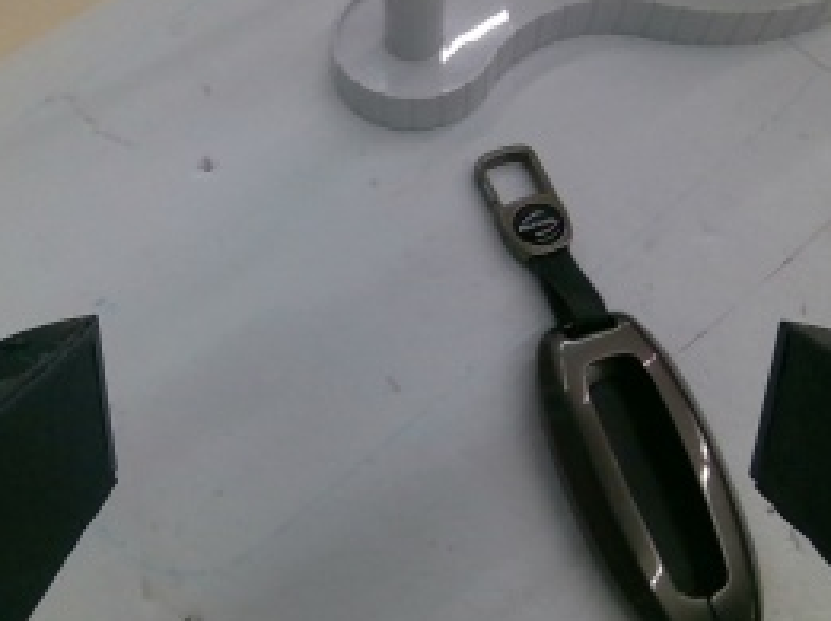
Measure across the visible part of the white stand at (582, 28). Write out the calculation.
True span ≈ 16.9 cm
Endpoints: (339, 28), (807, 28)
Span in the image = 807 − 339 = 468 px
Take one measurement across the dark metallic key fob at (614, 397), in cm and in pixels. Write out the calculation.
True span ≈ 3.7 cm
Endpoints: (547, 427), (672, 372)
Span in the image = √((672 − 547)² + (427 − 372)²) = 137 px
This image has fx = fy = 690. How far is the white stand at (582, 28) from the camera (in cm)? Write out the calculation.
Depth = focal length × true span / span in the image = 690 × 16.9 / 468 = 24.9 cm
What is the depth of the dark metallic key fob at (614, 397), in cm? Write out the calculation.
Depth = focal length × true span / span in the image = 690 × 3.7 / 137 = 18.6 cm
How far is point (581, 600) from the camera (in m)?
0.181
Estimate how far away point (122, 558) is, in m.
0.191
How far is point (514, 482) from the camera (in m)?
0.194
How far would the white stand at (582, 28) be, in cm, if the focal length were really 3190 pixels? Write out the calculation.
Depth = focal length × true span / span in the image = 3190 × 16.9 / 468 = 115.2 cm
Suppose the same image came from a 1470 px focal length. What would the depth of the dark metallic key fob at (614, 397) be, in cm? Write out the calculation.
Depth = focal length × true span / span in the image = 1470 × 3.7 / 137 = 39.7 cm
